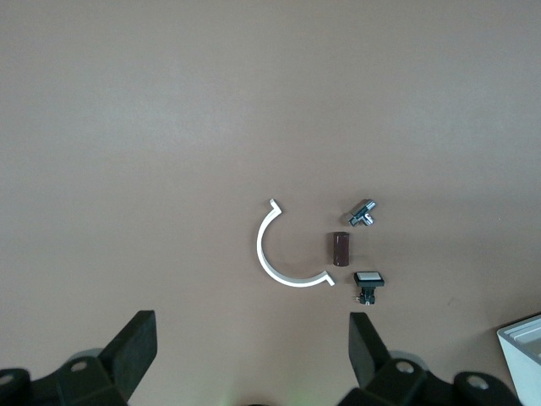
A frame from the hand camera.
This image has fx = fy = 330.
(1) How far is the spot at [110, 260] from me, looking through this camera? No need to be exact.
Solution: 0.64m
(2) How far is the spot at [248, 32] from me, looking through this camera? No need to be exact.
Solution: 0.57m
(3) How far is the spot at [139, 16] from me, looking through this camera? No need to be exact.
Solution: 0.57m
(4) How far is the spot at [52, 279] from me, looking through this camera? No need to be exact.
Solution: 0.65m
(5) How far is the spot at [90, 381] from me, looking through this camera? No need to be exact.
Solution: 0.10m
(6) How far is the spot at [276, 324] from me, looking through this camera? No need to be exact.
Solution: 0.66m
